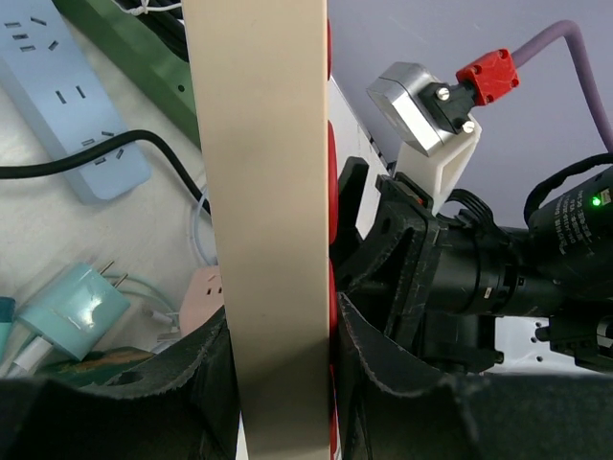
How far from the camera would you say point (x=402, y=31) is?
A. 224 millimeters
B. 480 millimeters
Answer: B. 480 millimeters
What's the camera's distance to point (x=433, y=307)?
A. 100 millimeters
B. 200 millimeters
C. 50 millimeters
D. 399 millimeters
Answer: B. 200 millimeters
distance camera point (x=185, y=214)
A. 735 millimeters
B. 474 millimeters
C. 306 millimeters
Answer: C. 306 millimeters
